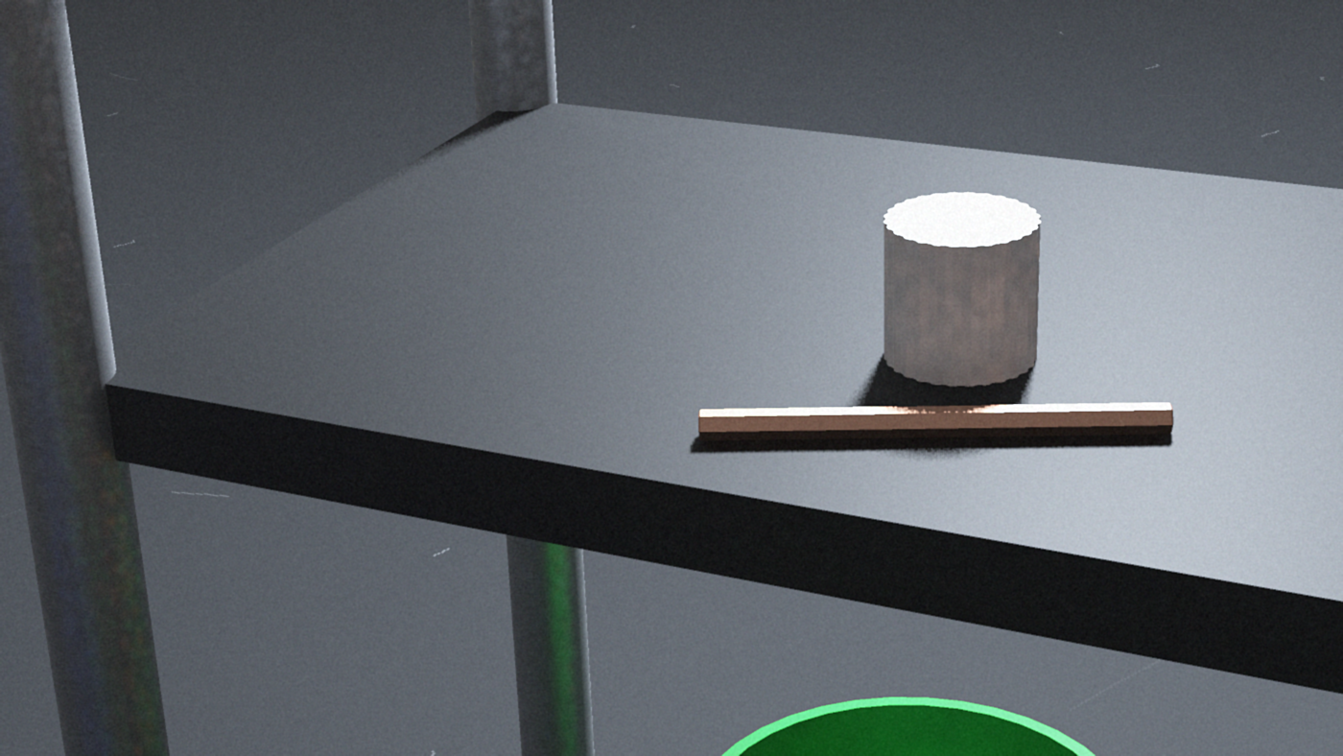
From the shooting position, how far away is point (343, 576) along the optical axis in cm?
82.1

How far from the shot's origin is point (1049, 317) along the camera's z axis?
0.437 meters

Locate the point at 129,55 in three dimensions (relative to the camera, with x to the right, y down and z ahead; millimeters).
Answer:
(-310, -185, 1403)

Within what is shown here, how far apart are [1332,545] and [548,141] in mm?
233

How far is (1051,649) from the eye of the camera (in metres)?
0.761

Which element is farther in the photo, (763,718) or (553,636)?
(763,718)

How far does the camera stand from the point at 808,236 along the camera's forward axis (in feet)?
1.570

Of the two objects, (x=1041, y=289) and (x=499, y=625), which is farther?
(x=499, y=625)

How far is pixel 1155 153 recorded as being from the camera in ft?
3.888

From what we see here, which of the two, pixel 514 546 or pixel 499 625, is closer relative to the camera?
pixel 514 546

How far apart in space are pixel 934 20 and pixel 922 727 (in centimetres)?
90.9

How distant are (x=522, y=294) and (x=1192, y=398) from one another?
12.7cm

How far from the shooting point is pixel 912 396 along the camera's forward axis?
40.8cm

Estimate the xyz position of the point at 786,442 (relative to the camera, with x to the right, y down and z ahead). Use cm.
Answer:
(1.8, 1.0, 39.4)

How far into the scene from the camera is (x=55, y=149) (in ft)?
1.328

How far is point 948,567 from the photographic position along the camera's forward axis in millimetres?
366

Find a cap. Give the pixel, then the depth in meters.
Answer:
[961, 288], 0.404 meters

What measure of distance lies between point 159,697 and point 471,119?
2.752ft
